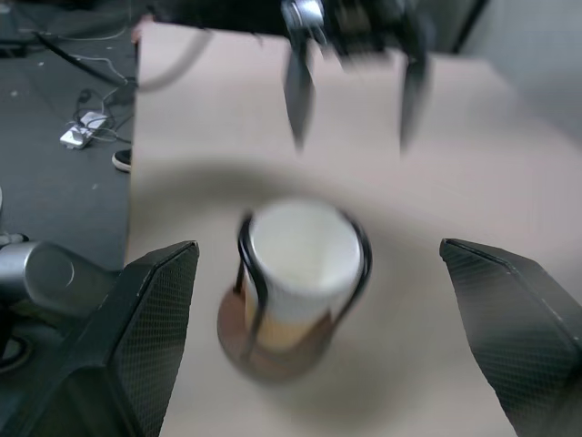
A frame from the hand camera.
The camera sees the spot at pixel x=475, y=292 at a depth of 86 mm.
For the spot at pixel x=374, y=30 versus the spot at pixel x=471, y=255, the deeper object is the spot at pixel x=374, y=30.
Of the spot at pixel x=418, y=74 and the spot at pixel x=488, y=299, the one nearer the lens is the spot at pixel x=488, y=299.
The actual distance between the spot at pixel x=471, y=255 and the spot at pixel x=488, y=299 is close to 12 mm.
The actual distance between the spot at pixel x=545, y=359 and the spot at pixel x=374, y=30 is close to 201 mm.
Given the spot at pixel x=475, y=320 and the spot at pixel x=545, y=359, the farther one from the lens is the spot at pixel x=475, y=320.
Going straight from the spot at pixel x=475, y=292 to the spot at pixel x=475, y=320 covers 7 mm.
